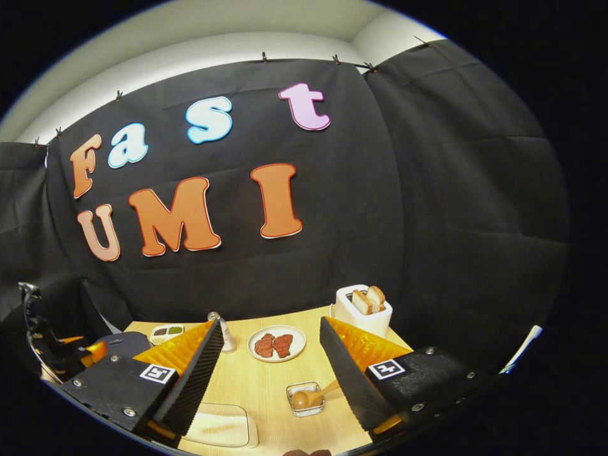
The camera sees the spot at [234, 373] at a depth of 44.5 cm.
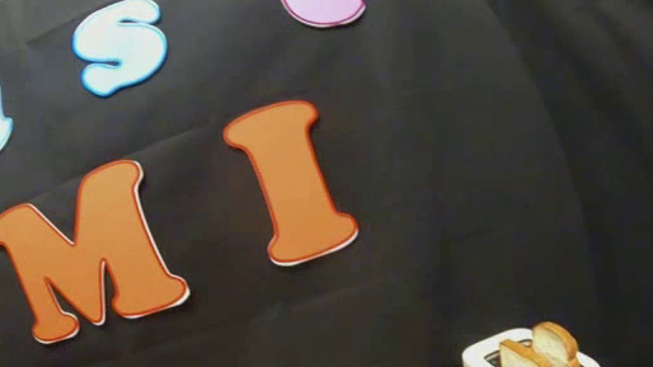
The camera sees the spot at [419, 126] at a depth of 74.4 cm.
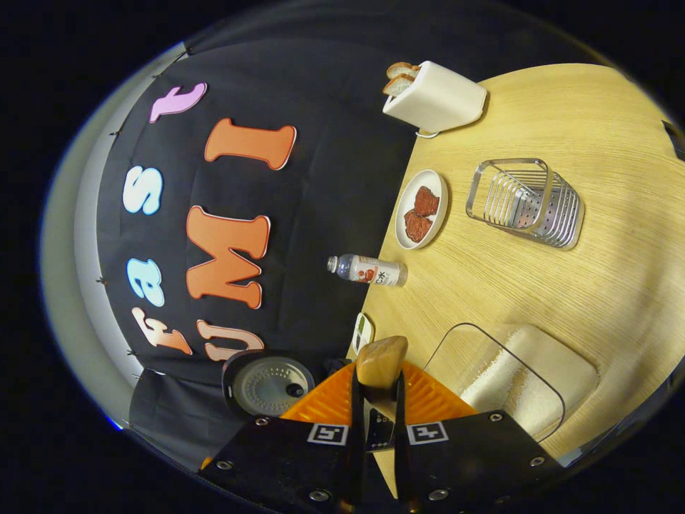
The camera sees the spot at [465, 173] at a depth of 38.0 cm.
